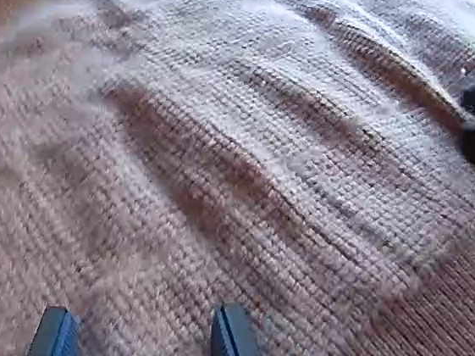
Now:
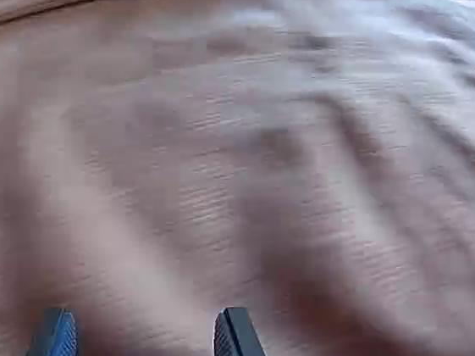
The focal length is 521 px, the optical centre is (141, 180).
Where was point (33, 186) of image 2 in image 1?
out of view
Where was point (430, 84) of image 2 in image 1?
[267, 34]
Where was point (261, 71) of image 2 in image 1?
[57, 69]
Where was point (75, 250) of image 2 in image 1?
out of view
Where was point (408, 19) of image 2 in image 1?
out of view
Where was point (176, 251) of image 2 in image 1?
out of view
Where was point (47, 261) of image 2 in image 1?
out of view
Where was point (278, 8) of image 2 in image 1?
out of view
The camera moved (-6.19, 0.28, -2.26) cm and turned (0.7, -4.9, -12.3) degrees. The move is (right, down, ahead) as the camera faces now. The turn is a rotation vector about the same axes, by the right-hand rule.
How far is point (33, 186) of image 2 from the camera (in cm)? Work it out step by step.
Match in image 1: out of view, so can't triangulate
Depth ≈ 18.1 cm
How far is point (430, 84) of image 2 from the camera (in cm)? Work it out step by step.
Match in image 1: (267, 34)
Lens distortion: too large to triangulate
Depth ≈ 23.1 cm
